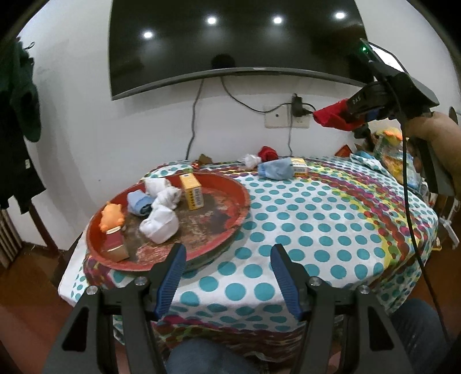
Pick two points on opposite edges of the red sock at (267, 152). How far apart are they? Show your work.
Physical size ≈ 6.4 cm
Edge pixels: (257, 155), (276, 151)
Size in pixels = sqrt((276 - 257)^2 + (155 - 151)^2) = 19 px
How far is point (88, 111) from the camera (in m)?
0.515
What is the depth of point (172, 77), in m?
0.415
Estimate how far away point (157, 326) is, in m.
0.214
